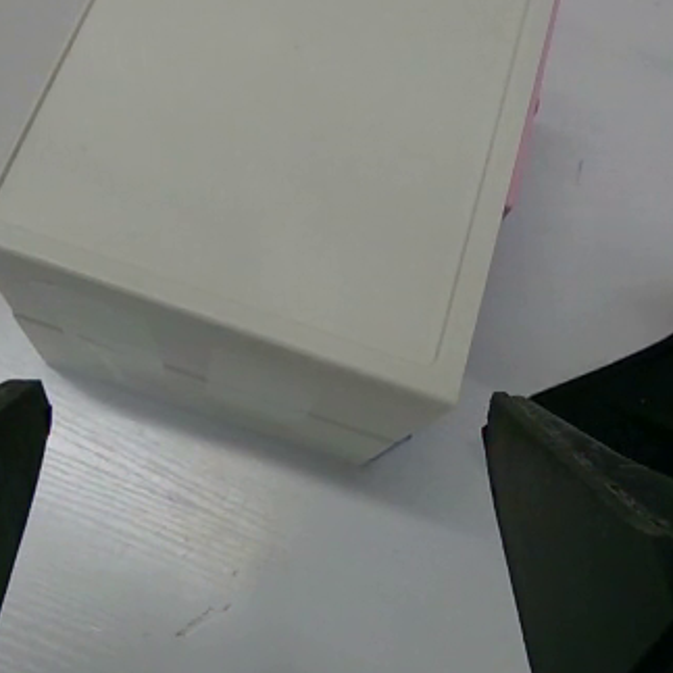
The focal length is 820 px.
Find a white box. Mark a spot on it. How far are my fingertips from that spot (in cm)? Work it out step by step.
Where the fingertips would meet: pixel (260, 407), depth: about 14.9 cm
White box: pixel (240, 219), depth: about 27.6 cm
Ahead = object depth - fingertip depth = 27.6 - 14.9 = 12.7 cm
Right of the fingertips: about -1.2 cm
Down from the fingertips: about -4.9 cm
Distance = sqrt(ahead^2 + right^2 + down^2) = sqrt(12.7^2 + (-1.2)^2 + (-4.9)^2) = 13.7 cm
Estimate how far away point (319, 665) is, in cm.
38.7
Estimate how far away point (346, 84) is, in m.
0.296
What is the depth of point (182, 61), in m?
0.291
